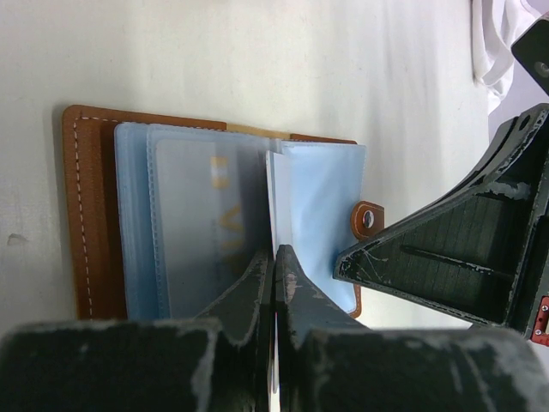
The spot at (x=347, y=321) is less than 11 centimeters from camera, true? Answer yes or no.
Yes
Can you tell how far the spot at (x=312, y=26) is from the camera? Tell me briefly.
The estimated depth of the spot at (x=312, y=26) from the camera is 19.9 centimeters.
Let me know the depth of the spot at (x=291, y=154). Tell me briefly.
The camera sees the spot at (x=291, y=154) at a depth of 16.9 centimeters.
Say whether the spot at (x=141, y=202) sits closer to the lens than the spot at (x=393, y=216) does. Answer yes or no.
Yes
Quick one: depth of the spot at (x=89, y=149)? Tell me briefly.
Along the camera's viewing axis, the spot at (x=89, y=149) is 10.9 centimeters out.
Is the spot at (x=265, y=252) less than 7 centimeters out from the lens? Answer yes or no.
No
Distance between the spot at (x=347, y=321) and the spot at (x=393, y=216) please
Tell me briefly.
The spot at (x=347, y=321) and the spot at (x=393, y=216) are 20.8 centimeters apart.
